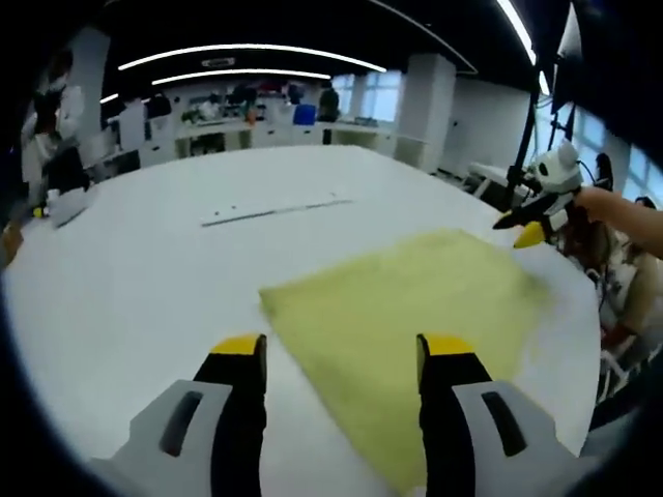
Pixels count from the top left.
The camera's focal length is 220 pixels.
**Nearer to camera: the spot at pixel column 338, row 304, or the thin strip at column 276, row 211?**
the spot at pixel column 338, row 304

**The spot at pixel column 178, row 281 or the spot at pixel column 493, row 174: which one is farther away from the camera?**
the spot at pixel column 493, row 174

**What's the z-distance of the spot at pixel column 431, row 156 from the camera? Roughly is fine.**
around 3815 mm

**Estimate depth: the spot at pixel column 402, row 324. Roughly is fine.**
around 193 mm

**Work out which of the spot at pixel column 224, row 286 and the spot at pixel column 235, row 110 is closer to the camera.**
the spot at pixel column 224, row 286

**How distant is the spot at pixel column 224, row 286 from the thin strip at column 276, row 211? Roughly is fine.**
around 183 mm

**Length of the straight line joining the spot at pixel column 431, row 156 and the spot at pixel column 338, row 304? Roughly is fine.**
around 4402 mm

